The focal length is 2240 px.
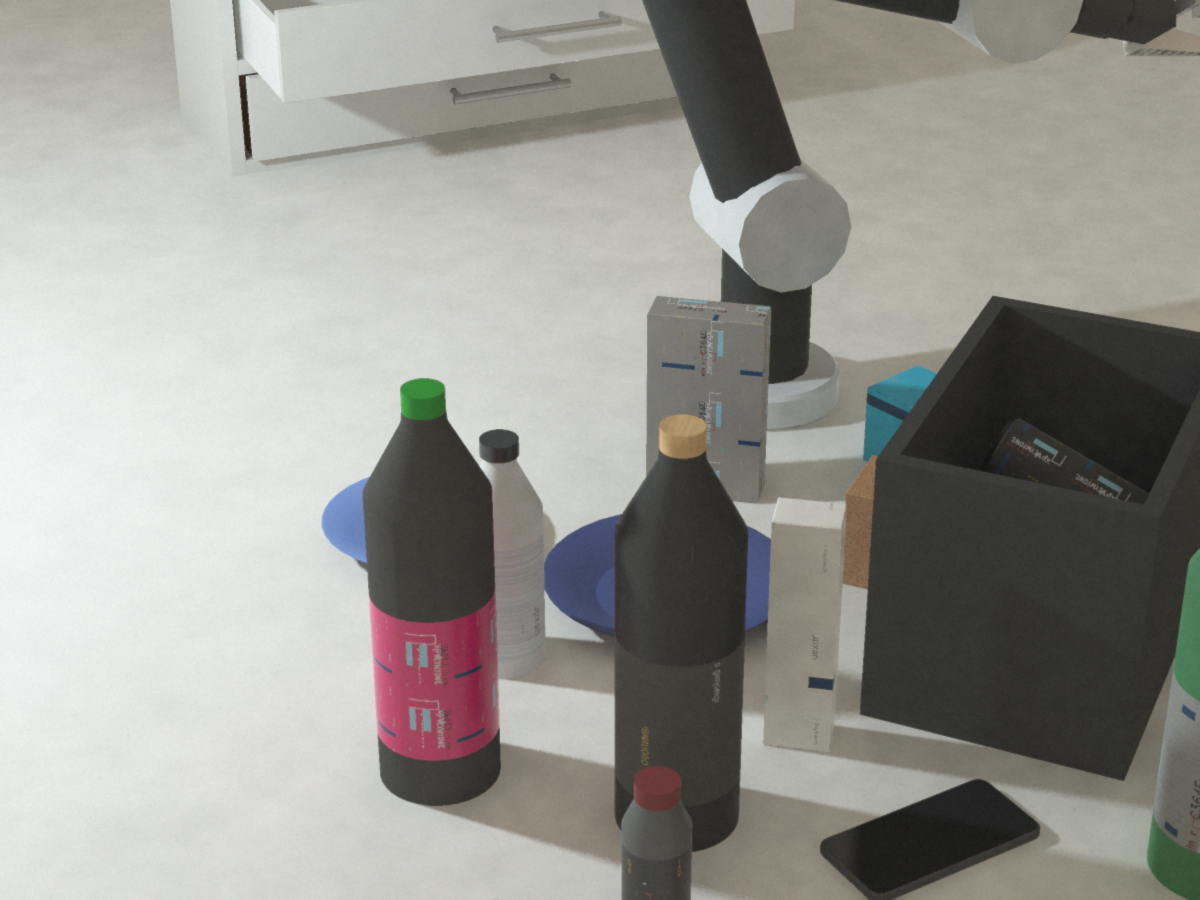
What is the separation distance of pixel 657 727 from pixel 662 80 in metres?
1.454

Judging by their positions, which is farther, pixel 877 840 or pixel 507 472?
pixel 507 472

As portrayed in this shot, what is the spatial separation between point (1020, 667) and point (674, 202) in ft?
3.527

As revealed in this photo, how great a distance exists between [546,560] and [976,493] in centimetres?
42.1

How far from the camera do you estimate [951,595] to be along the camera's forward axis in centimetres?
160.6

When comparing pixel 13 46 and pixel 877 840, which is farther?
pixel 13 46

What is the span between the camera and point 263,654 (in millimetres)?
1761

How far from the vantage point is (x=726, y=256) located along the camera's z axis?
205.5cm

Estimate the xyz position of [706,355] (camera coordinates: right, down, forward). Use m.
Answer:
(0.091, -0.080, 1.906)

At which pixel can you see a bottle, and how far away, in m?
(432, 608), 1.512 m

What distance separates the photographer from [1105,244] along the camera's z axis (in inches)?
96.71

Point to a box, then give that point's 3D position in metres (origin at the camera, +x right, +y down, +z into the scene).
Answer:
(712, 383), at (0.096, -0.057, 1.917)

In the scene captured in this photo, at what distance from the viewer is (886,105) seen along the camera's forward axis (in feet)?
9.326

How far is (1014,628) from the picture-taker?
1.596m

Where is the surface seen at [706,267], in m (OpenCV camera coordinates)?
(0.114, -0.196, 2.407)

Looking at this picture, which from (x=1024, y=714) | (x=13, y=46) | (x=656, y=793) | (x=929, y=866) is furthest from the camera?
(x=13, y=46)

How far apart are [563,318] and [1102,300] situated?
56.1cm

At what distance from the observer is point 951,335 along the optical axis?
7.409ft

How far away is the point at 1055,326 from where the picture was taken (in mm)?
1795
